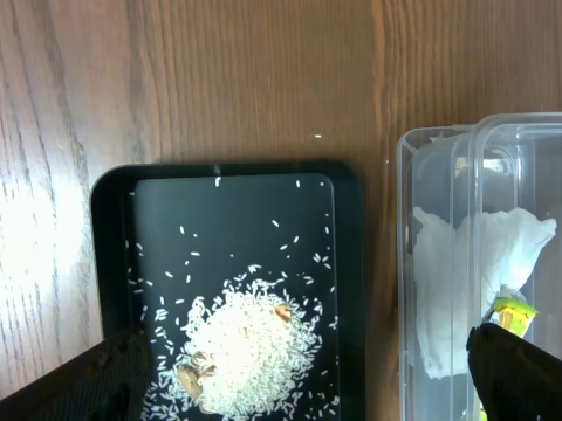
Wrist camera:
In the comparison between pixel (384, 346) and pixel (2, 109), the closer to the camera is pixel (2, 109).
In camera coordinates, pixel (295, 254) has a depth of 13 inches.
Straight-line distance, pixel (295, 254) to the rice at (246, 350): 4 inches.
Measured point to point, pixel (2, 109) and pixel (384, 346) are 14 inches apart.
